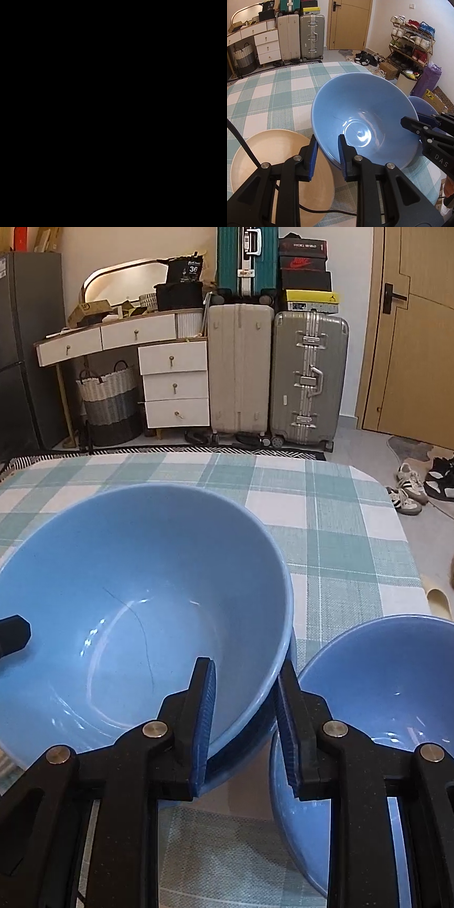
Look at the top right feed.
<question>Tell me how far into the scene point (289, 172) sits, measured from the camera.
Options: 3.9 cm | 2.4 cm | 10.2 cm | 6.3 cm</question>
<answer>6.3 cm</answer>
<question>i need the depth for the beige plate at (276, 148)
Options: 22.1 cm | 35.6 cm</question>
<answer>22.1 cm</answer>
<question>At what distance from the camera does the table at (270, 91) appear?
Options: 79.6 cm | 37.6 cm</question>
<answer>37.6 cm</answer>
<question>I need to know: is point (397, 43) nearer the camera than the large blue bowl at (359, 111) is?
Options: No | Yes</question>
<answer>No</answer>
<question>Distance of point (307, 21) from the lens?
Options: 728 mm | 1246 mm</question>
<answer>1246 mm</answer>
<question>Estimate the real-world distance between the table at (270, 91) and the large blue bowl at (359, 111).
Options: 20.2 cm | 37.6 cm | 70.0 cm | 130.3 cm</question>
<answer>37.6 cm</answer>
